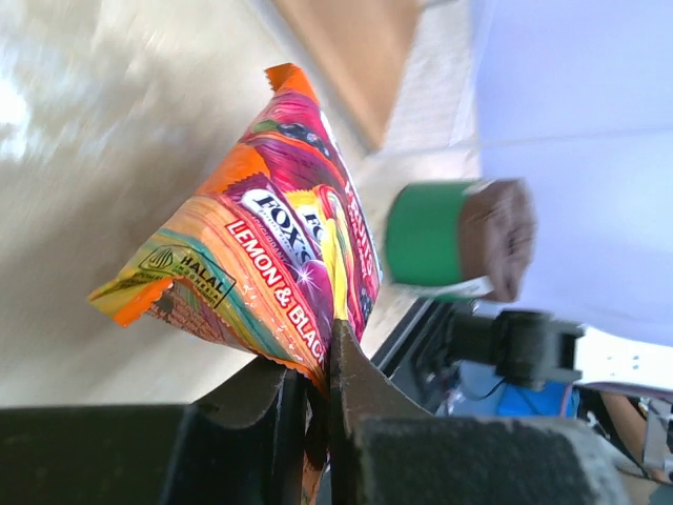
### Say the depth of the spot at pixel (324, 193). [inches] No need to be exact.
About 5 in from the camera.

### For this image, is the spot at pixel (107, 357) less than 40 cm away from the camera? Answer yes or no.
yes

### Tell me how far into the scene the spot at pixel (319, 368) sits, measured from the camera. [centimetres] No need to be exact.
Somewhere near 9 cm.

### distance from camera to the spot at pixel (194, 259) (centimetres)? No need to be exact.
I'd estimate 9 cm.

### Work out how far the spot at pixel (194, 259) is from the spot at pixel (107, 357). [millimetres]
approx 129 mm

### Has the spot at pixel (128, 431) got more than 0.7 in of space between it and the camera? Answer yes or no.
yes

